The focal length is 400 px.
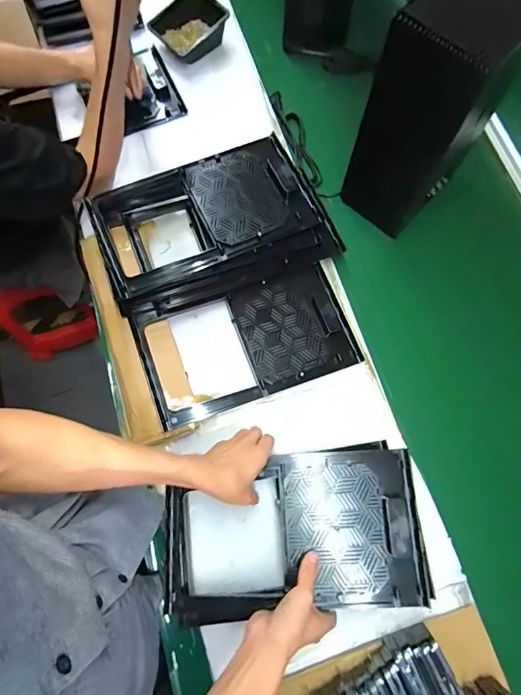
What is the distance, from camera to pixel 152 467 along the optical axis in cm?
45.4

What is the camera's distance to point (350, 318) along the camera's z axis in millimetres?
739

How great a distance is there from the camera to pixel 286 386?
2.168 ft

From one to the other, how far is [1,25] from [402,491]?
54.25 inches

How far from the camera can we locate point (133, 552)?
47.1 cm

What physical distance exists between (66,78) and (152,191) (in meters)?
0.392

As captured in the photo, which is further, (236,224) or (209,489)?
(236,224)

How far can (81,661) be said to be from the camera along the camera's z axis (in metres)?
0.264

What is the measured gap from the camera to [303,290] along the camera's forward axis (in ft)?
2.317

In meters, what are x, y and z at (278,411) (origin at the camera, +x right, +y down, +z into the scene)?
(0.031, 0.107, 0.672)

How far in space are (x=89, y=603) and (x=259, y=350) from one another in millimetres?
433

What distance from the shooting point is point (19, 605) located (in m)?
0.245

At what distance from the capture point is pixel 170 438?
62.6cm

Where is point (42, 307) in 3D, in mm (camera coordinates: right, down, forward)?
(-868, -157, 1613)

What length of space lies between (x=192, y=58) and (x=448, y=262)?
0.704m

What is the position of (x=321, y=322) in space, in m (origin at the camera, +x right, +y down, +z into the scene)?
(0.106, -0.042, 0.700)

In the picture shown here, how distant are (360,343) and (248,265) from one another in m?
0.238

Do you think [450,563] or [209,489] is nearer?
[209,489]

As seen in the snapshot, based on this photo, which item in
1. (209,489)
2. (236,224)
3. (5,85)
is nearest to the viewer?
(209,489)

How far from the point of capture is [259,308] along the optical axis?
699 millimetres

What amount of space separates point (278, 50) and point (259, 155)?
1.442 ft

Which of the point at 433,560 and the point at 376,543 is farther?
the point at 433,560

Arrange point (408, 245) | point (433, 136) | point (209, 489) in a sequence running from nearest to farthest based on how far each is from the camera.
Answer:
point (209, 489) < point (433, 136) < point (408, 245)
